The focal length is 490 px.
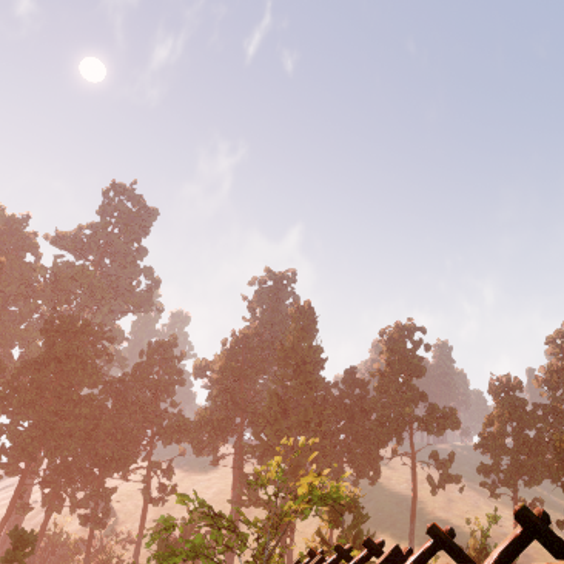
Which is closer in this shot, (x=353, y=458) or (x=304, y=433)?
(x=353, y=458)

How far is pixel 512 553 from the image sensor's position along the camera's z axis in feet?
11.5

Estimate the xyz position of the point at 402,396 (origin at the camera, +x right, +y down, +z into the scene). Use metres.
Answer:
(13.70, 12.79, 53.21)

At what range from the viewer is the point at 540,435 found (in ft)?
157

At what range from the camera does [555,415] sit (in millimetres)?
50234

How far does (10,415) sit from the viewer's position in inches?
2239

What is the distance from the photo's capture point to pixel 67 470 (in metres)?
52.5

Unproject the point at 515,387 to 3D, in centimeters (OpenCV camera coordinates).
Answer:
(2629, 1194, 5169)

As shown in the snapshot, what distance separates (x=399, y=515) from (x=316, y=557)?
7843 cm

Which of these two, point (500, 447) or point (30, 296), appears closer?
point (500, 447)

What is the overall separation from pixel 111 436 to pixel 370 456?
1118 inches

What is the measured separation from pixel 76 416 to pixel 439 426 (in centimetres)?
3841

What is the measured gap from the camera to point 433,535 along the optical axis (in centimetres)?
500

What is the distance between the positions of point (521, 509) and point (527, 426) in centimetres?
5427

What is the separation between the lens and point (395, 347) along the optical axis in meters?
56.7

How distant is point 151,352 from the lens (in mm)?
66039

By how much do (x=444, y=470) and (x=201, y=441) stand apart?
1077 inches

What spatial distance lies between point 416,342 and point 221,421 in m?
24.3

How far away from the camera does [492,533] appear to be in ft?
225

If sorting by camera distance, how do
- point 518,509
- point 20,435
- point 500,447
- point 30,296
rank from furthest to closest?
point 30,296, point 20,435, point 500,447, point 518,509

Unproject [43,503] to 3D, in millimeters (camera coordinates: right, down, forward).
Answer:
(-22868, 22050, 54363)

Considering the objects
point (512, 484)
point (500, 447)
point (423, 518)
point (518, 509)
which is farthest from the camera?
point (423, 518)
